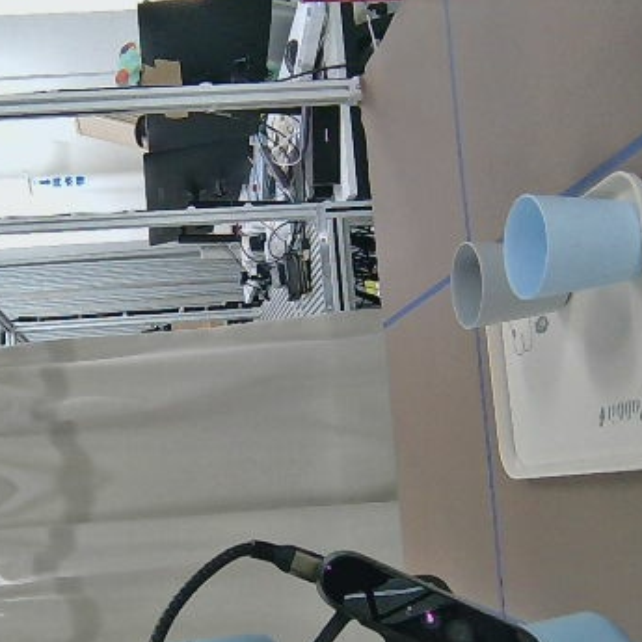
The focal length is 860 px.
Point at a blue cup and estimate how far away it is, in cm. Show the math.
Position in the image: (570, 244)
Edge pixels: (574, 198), (574, 291)
Apparent size = 291 - 198 = 93 px
Physical size ≈ 6.5 cm
Distance from the camera = focal length × physical size / apparent size = 860 × 6.5 / 93 = 60.1 cm
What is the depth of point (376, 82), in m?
1.310
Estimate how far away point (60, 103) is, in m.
1.338
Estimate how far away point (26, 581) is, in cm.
189.9
